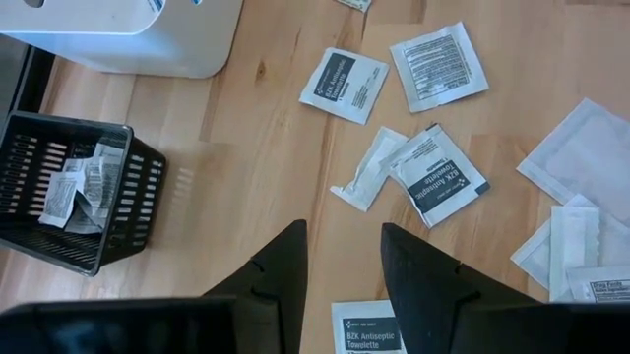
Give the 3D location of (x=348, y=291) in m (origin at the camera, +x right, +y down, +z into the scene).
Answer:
(0.022, 0.077, 0.219)

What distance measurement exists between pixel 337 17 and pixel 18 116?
29.3cm

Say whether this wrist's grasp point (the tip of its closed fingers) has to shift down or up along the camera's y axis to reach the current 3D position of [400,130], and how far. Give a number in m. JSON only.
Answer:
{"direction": "up", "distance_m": 0.054}

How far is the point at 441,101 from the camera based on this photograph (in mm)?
219

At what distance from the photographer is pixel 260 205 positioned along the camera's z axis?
0.252 metres

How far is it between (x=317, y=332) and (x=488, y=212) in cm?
14.0

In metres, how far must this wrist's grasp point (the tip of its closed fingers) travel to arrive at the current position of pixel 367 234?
0.116

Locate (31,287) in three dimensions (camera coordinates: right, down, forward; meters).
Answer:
(-0.289, 0.109, 0.318)

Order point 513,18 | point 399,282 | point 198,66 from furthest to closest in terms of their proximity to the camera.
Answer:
point 198,66, point 513,18, point 399,282

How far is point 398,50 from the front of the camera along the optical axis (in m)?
0.235

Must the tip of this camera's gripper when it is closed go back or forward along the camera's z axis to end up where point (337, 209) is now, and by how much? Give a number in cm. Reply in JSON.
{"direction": "forward", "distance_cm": 12.2}

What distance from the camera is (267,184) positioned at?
0.252 metres

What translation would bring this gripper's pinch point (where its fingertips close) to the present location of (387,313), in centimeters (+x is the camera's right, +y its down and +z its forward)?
(3.6, 6.9, 9.9)

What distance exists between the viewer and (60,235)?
28.4 cm

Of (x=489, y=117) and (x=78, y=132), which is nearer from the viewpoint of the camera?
(x=489, y=117)

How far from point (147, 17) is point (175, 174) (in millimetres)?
171

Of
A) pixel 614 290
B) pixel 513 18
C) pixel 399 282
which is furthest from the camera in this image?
pixel 513 18

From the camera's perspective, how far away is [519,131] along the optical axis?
202 millimetres

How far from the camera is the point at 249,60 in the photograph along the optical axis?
277 mm

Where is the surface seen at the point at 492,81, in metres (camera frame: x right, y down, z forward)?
(0.117, -0.066, 0.211)

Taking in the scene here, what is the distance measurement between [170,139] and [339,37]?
174mm

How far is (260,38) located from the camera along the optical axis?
278 mm

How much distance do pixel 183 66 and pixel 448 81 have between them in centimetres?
20.9

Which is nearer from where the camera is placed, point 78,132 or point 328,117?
point 328,117

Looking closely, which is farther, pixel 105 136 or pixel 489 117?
pixel 105 136

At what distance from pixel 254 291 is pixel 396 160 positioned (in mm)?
178

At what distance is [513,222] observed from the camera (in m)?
0.194
